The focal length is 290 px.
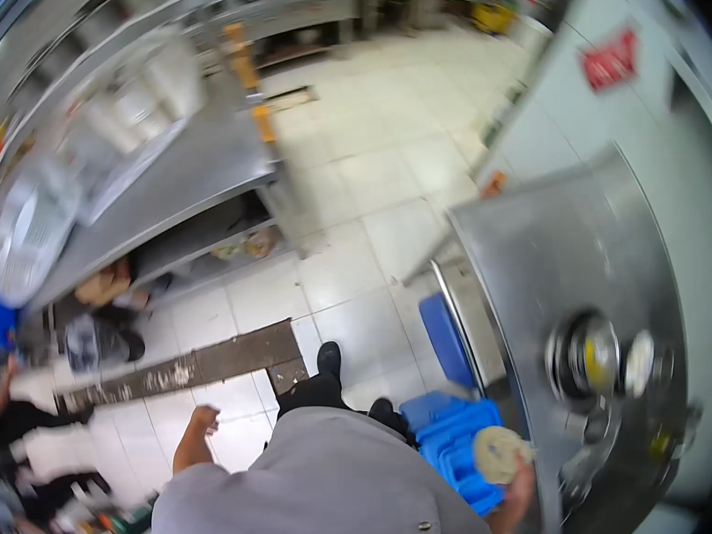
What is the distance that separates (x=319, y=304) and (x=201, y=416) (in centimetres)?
90.1

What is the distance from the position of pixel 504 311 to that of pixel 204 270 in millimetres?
1317

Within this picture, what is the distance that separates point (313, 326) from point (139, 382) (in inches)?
47.14

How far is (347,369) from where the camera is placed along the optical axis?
1338mm

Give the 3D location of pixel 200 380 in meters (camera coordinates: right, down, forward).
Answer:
(-0.862, 0.631, 1.320)

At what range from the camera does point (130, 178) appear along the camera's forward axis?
64.6 centimetres

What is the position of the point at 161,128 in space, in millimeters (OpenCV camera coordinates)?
(-580, -424, 631)

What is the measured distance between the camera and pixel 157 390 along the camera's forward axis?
130.6cm

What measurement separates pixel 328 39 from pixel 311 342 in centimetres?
216.2

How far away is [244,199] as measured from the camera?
91.1 cm

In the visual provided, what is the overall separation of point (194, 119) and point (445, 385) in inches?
59.13

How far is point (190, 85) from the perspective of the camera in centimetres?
63.6

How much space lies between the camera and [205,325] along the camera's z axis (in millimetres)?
1372

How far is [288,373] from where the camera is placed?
1328 millimetres

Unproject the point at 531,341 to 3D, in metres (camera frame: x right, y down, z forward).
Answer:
(0.427, 0.177, 0.577)

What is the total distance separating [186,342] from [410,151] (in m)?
1.742

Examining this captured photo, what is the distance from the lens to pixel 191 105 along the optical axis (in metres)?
0.652

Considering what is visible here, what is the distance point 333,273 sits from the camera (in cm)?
146.2
